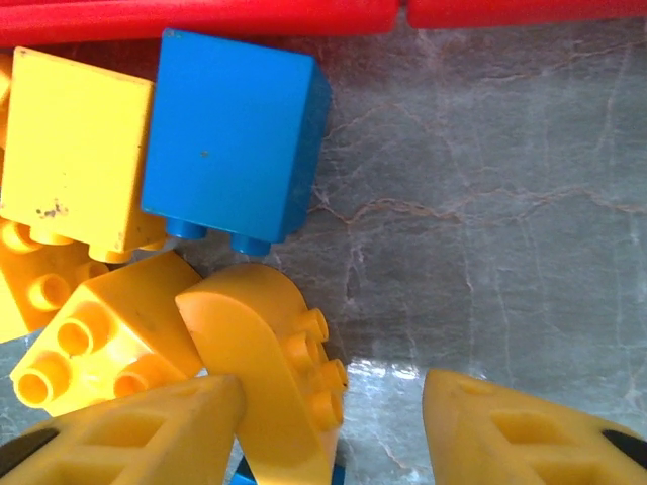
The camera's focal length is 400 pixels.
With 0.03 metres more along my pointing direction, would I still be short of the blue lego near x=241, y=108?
no
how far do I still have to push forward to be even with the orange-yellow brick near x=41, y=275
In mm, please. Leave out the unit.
17
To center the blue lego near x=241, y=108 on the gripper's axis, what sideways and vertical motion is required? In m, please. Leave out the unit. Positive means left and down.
[+0.018, -0.061]
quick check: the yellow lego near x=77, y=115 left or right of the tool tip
left
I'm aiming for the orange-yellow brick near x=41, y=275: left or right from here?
left
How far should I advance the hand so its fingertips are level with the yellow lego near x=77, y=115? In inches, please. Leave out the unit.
0.7
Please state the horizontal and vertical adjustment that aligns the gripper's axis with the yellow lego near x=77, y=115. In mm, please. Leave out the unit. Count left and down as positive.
[+54, -60]
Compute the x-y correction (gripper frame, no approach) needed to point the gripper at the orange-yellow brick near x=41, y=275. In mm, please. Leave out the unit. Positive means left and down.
[+73, -21]
